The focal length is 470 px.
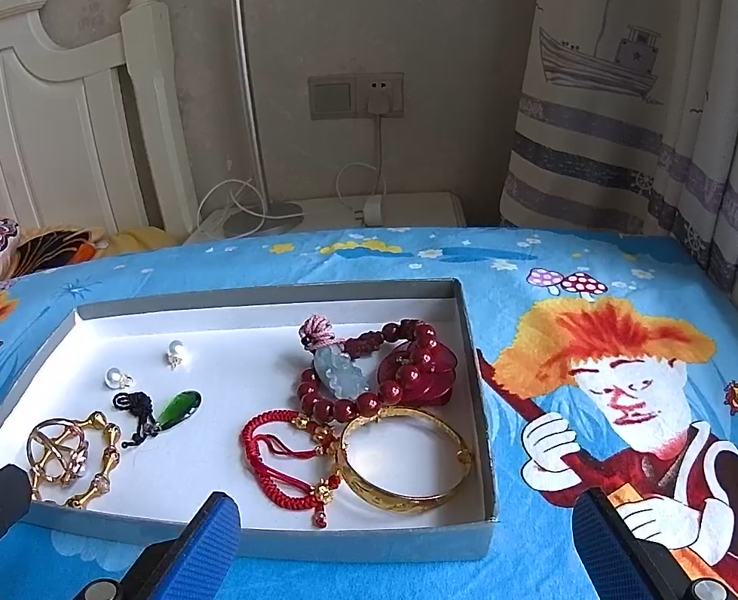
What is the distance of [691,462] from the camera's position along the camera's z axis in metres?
0.192

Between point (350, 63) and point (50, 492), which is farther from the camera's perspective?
point (350, 63)

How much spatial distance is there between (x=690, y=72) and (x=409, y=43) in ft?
1.779

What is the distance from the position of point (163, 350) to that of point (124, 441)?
0.083 m

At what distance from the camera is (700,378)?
243mm

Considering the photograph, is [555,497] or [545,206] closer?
[555,497]

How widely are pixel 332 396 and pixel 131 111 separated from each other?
2.890ft

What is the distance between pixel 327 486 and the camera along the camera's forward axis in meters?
0.198

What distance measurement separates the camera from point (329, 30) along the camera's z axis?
0.769 metres

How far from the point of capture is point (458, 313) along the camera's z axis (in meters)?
0.284

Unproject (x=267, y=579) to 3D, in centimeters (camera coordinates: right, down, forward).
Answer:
(-4.6, 11.5, 16.8)

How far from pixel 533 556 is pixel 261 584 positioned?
0.117 metres

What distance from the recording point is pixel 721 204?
323 mm

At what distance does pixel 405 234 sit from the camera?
0.421 m

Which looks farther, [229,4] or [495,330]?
[229,4]

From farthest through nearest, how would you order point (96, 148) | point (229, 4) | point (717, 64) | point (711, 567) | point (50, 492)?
point (96, 148)
point (229, 4)
point (717, 64)
point (50, 492)
point (711, 567)

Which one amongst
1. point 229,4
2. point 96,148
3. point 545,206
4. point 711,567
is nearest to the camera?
point 711,567

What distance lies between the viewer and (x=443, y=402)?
23.1 cm

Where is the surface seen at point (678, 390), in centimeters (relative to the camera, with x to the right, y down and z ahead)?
(18.9, 5.0, 23.6)

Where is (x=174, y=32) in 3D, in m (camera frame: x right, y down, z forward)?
(-0.393, -0.549, 0.764)

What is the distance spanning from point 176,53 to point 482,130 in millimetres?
629

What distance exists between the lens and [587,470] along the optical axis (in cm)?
19.8

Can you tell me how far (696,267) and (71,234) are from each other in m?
1.049
